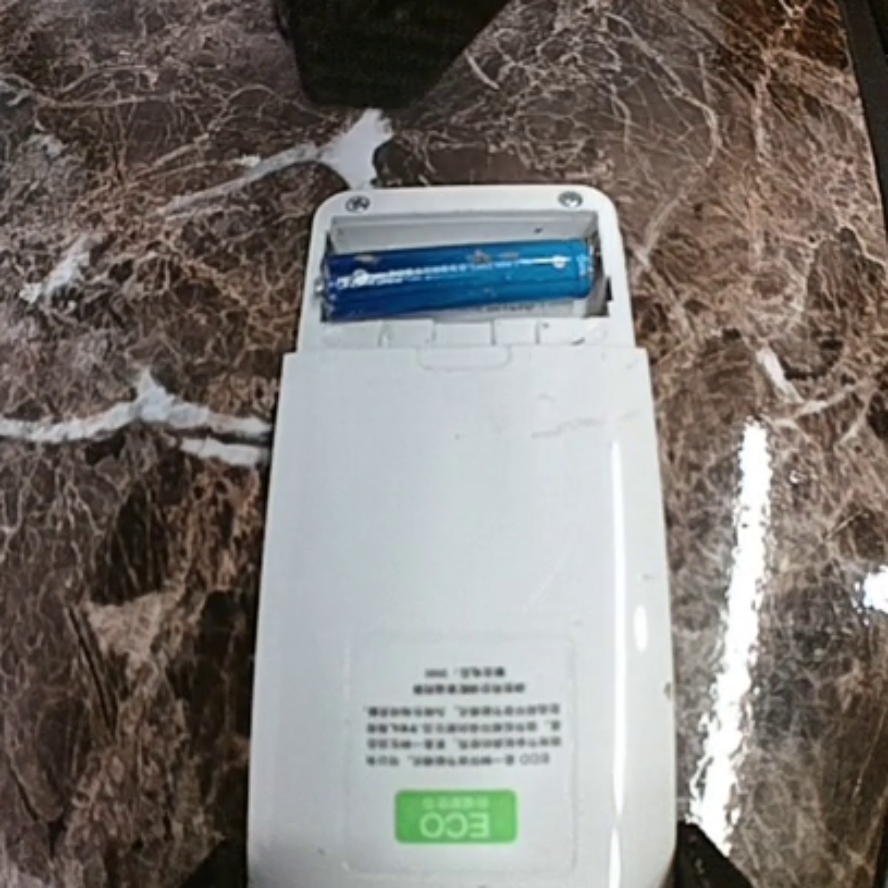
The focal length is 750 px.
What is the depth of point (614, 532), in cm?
9.6
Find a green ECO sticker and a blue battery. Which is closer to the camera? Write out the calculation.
Green ECO sticker: pixel (432, 817), depth ≈ 8.4 cm
Blue battery: pixel (384, 284), depth ≈ 11.5 cm
Depths: 8.4 < 11.5
Closer: green ECO sticker
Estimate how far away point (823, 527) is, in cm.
11.0
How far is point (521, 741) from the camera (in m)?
0.087
